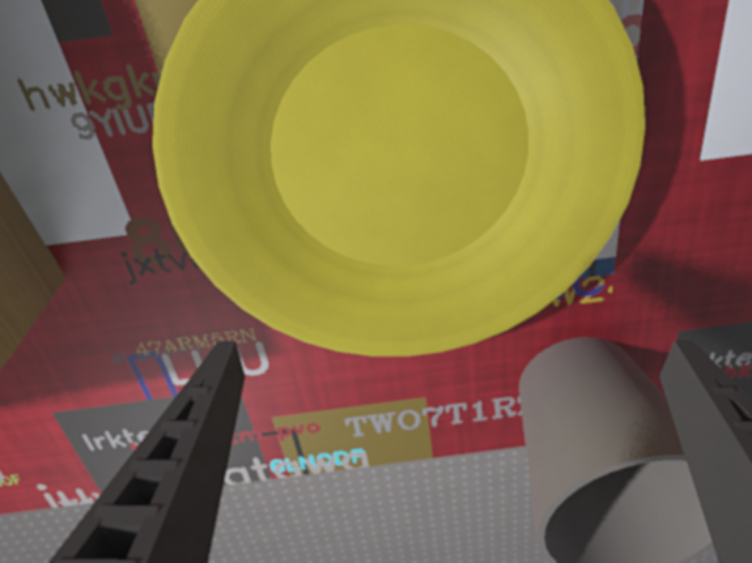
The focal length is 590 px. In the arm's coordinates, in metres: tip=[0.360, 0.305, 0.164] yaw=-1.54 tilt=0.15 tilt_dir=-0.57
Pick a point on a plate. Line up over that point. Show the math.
Plate: pixel (398, 135)
Where the gripper would land: (409, 159)
Gap right in the picture ≈ -0.004 m
Gap up in the picture ≈ 0.010 m
Picture right, in the arm's axes = (cos(yaw), sin(yaw)) = (cos(-1.54), sin(-1.54)) = (0.031, -1.000)
Picture up, in the arm's axes = (-sin(yaw), cos(yaw)) = (1.000, 0.031)
Move = gap right · picture right + gap up · picture up = -0.004 · (0.031, -1.000) + 0.010 · (1.000, 0.031) = (0.010, 0.004) m
Target = tip + move = (0.360, 0.305) + (0.010, 0.004) = (0.370, 0.309) m
Distance to move = √(0.010² + 0.004²) = 0.011 m
Lined up to begin with (within 0.02 m)? 0.011 < 0.02, so yes
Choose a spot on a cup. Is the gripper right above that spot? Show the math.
Cup: pixel (598, 435)
Where the gripper would land: (409, 159)
Gap right in the picture ≈ 0.071 m
Gap up in the picture ≈ -0.096 m
Picture right, in the arm's axes = (cos(yaw), sin(yaw)) = (cos(-1.54), sin(-1.54)) = (0.031, -1.000)
Picture up, in the arm's axes = (-sin(yaw), cos(yaw)) = (1.000, 0.031)
Move = gap right · picture right + gap up · picture up = 0.071 · (0.031, -1.000) + (-0.096) · (1.000, 0.031) = (-0.094, -0.074) m
Target = tip + move = (0.360, 0.305) + (-0.094, -0.074) = (0.266, 0.231) m
Distance to move = √((-0.094)² + (-0.074)²) = 0.120 m
Lined up (within 0.02 m)? 0.120 ≥ 0.02, so no
